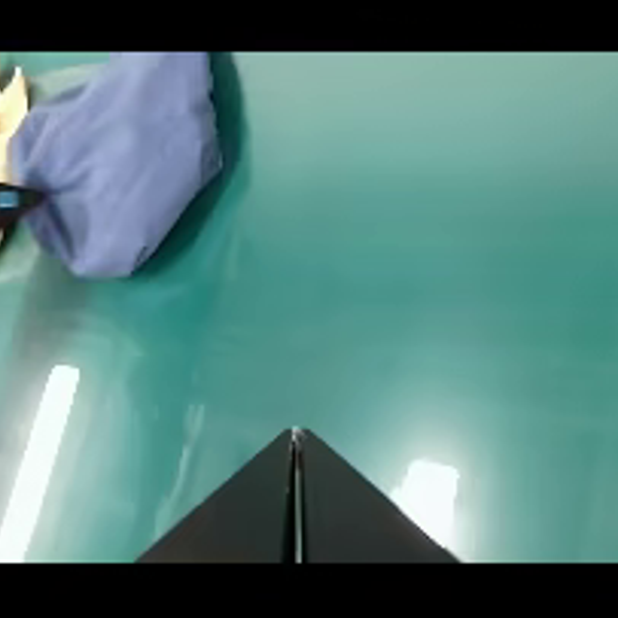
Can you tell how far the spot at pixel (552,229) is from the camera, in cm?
44.8

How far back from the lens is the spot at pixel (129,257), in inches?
21.2

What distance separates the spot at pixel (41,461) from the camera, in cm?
60.1

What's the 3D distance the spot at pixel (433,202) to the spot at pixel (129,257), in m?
0.232

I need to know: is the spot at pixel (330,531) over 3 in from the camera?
yes

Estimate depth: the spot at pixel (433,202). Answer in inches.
19.4

